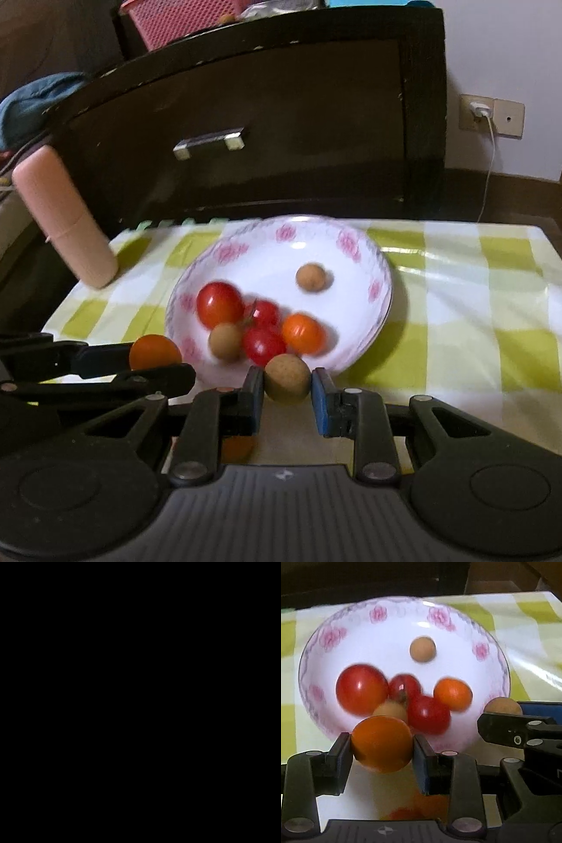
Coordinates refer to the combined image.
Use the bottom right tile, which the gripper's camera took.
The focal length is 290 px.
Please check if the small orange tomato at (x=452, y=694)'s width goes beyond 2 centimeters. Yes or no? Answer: Yes.
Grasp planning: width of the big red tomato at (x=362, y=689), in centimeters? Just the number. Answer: 4.2
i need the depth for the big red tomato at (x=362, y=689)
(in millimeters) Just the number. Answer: 218
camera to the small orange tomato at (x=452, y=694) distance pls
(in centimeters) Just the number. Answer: 22.5
